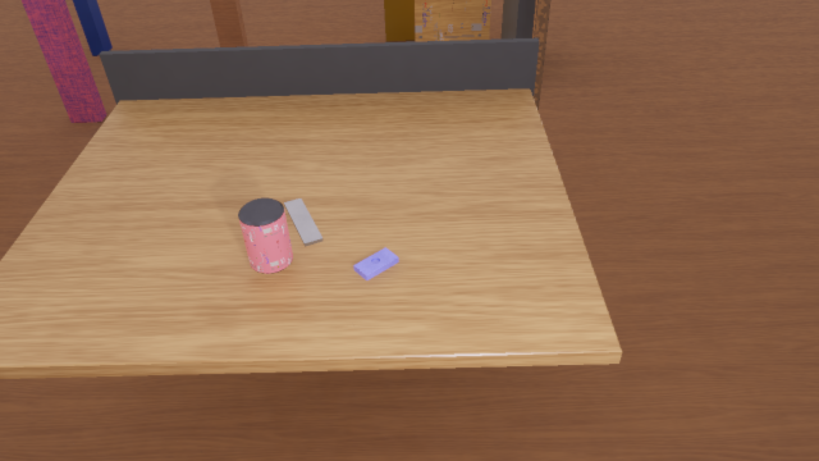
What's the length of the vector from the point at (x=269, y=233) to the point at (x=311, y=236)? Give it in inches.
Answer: about 5 in
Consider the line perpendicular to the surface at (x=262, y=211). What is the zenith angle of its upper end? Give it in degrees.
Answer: about 0 degrees
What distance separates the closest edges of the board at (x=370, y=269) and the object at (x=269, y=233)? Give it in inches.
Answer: about 4 in
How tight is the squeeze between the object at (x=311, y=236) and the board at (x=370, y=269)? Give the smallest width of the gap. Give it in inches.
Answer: about 4 in
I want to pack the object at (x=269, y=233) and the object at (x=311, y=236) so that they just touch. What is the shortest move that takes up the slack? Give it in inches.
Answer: about 1 in
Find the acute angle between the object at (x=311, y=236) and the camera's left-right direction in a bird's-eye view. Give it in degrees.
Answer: about 66 degrees
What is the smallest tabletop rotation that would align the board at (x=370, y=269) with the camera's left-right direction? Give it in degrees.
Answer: about 41 degrees
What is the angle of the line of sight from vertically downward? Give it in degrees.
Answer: about 51 degrees
